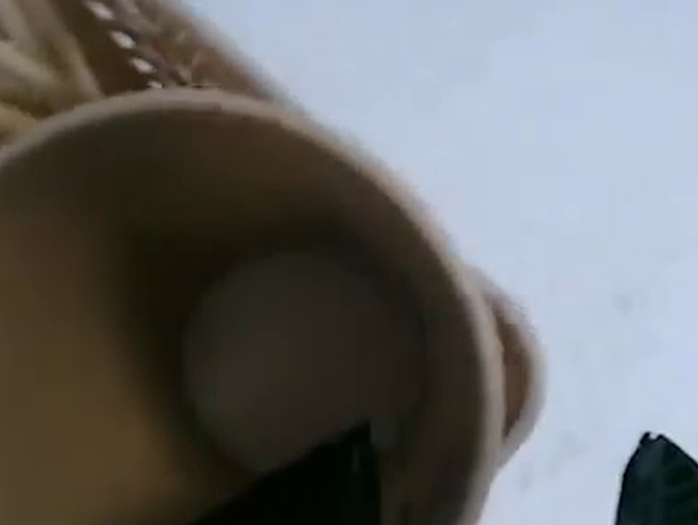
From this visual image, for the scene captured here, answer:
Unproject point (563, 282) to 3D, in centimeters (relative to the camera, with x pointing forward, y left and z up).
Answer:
(28.8, -7.5, -0.7)

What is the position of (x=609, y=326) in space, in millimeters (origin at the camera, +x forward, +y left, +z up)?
(285, -90, -22)

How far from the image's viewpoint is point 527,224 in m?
0.293

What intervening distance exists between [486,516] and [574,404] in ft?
0.159

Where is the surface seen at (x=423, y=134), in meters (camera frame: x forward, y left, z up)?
(0.302, -0.027, 0.045)

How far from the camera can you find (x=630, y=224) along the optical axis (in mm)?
291

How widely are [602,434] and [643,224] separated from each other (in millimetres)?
76

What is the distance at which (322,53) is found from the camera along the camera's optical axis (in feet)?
1.016

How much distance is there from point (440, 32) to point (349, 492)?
22.4cm

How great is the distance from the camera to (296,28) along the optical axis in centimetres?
31.2

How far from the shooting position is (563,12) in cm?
30.7

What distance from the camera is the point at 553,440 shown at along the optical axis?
277mm

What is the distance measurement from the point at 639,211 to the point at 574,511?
0.351ft

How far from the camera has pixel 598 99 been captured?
0.300 metres

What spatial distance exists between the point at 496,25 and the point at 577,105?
0.042 m

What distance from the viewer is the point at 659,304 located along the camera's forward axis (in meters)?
0.285

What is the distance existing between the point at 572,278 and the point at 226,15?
15.5 cm

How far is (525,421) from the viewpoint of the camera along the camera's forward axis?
27.8 centimetres
